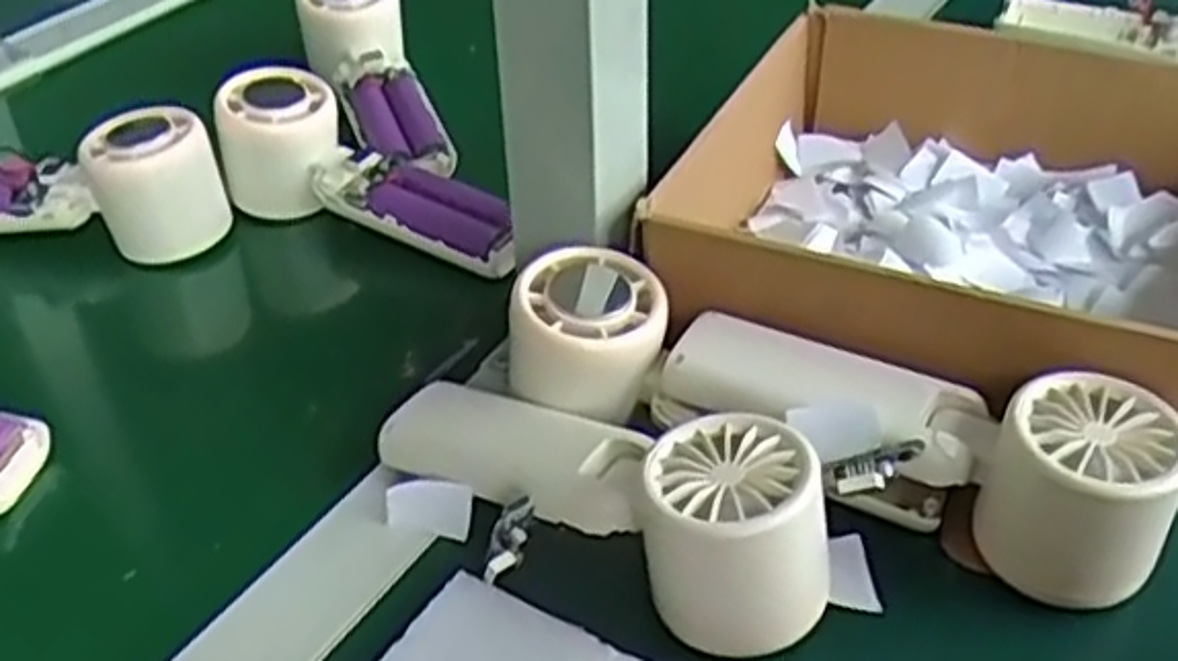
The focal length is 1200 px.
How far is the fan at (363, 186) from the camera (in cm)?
55.7
